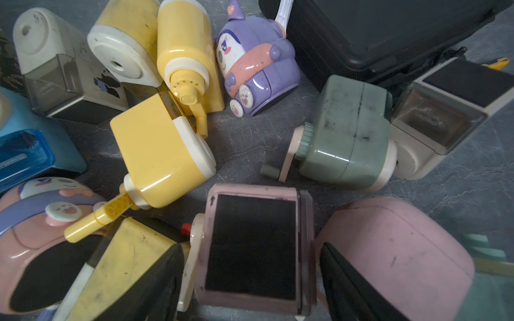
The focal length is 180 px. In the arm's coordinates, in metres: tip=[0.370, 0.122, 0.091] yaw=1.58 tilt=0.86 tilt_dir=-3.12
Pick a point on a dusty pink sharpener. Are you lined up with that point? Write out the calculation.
Dusty pink sharpener: at (252, 244)
Spot straight below the gripper: (254, 259)
Gap right in the image ~ -0.001 m
Gap up in the image ~ 0.008 m
Image right, in the arm's axes = (cos(yaw), sin(yaw)) = (cos(1.58), sin(1.58)) = (-0.009, 1.000)
Image up, in the arm's axes = (-sin(yaw), cos(yaw)) = (-1.000, -0.009)
Move = gap right * image right + gap up * image up = -0.001 * (-0.009, 1.000) + 0.008 * (-1.000, -0.009) = (-0.008, -0.001) m
Target = tip + move = (0.370, 0.122) + (-0.008, -0.001) = (0.362, 0.121) m
Distance to move = sqrt((-0.008)**2 + (-0.001)**2) = 0.008 m
Lined up (within 0.02 m)? 0.008 < 0.02, so yes
